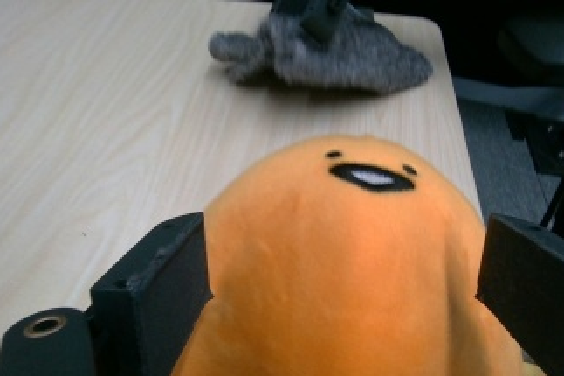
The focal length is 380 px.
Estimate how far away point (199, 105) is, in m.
0.305
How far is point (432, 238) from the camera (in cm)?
10.7
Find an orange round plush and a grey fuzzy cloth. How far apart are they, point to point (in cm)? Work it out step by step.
Orange round plush: pixel (348, 331), depth ≈ 8.8 cm
Grey fuzzy cloth: pixel (364, 62), depth ≈ 29.9 cm
Offset in the image plane ≈ 14.9 cm
Depth offset = 29.9 - 8.8 = 21.1 cm
Total distance = √(offset in the image plane² + depth offset²) = √(14.9² + 21.1²) = 25.8 cm
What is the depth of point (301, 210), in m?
0.108
